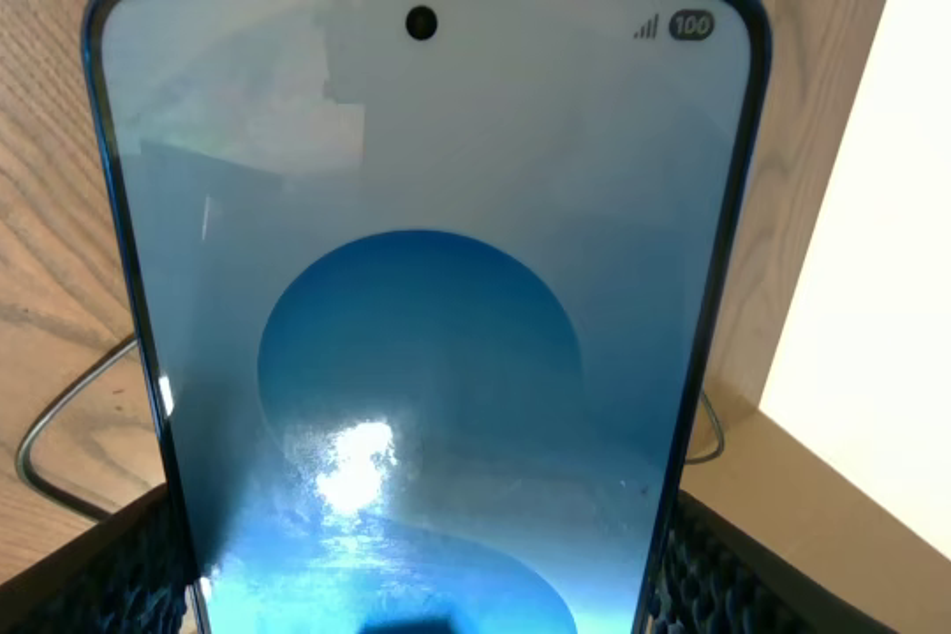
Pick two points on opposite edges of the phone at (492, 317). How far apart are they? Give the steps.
Actual size ≈ 7.7 cm
Opposite edges: (136, 317), (714, 317)
Size in the image = 714 − 136 = 578 px
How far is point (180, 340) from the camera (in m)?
0.077
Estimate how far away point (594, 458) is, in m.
0.082
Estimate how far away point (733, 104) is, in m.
0.065
